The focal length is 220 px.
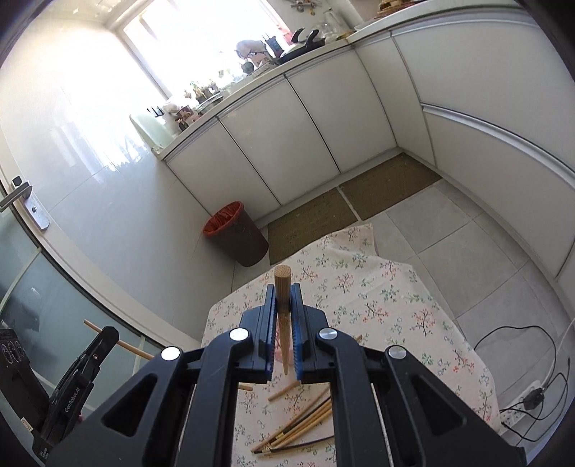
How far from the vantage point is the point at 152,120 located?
106.8 centimetres

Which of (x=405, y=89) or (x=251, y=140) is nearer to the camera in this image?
(x=405, y=89)

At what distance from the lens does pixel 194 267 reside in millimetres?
968

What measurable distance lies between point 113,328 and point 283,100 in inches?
43.57

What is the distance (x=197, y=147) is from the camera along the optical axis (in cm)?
104.7

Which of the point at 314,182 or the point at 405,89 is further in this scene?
the point at 314,182

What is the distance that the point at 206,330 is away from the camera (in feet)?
2.067

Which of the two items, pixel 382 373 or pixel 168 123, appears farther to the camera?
pixel 168 123

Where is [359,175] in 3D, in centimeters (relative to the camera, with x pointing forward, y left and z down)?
(124.1, -45.3, -37.4)

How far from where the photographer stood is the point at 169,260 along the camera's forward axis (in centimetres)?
83.9

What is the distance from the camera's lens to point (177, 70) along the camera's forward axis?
1226 millimetres

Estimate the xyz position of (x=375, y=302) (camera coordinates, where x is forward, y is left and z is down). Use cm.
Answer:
(41.8, -19.1, 13.5)

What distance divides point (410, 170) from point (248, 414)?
1.254 meters

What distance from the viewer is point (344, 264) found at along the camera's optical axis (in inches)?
21.02

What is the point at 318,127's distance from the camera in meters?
1.038

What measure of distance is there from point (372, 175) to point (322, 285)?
90.4 cm

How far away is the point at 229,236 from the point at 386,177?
0.890 m

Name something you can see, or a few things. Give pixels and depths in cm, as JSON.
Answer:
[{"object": "floral tablecloth", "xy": [377, 297], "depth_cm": 42.3}]
